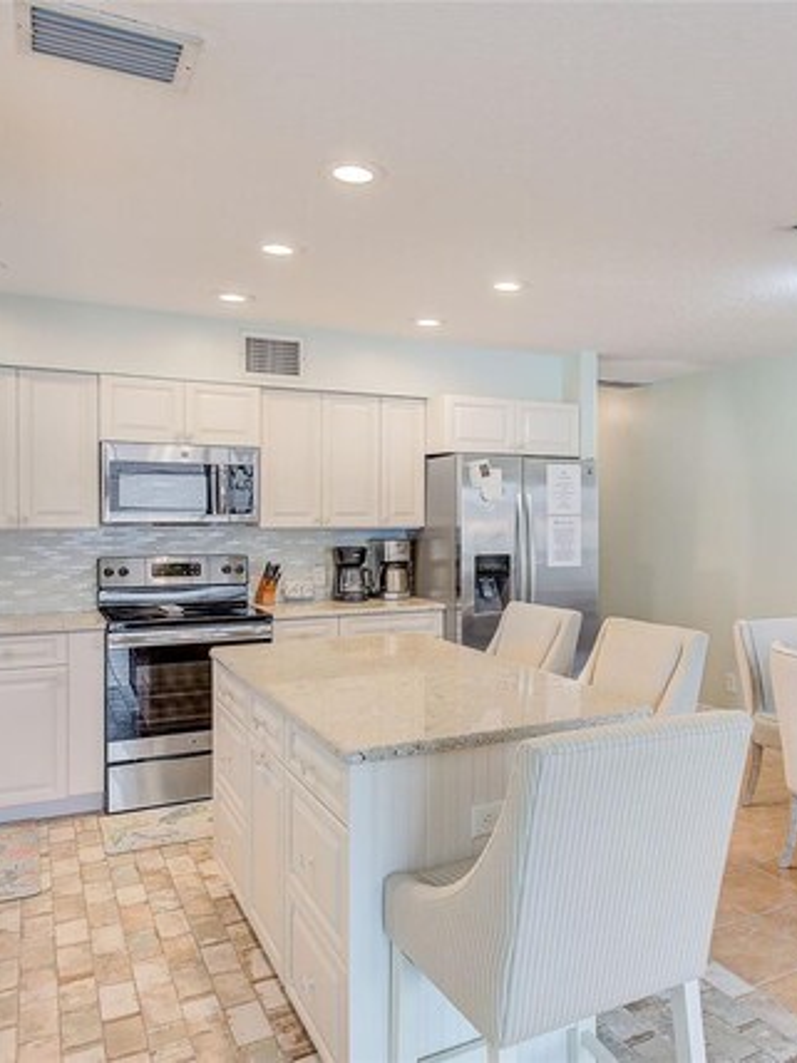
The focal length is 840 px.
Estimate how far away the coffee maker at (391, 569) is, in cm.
521.5
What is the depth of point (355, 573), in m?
5.074
